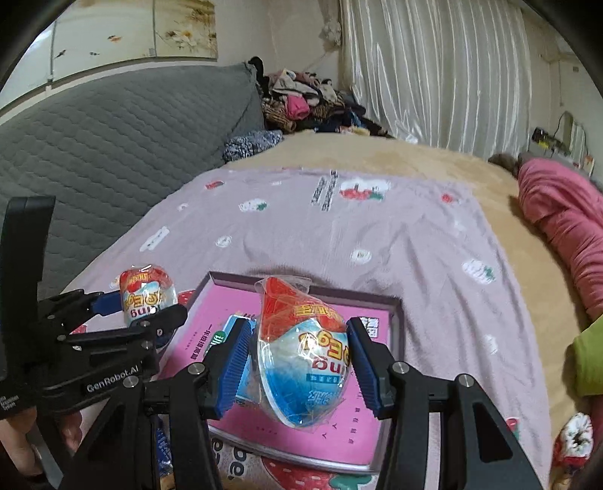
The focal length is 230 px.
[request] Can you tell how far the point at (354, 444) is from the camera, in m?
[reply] 0.184 meters
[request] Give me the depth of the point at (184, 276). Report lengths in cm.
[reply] 39.5 centimeters
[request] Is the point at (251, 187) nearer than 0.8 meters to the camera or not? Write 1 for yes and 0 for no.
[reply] 1
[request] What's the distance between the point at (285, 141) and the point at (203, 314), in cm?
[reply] 115.0 centimeters
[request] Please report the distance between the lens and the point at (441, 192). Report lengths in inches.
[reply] 22.5 inches
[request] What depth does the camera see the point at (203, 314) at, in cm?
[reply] 33.2 centimeters
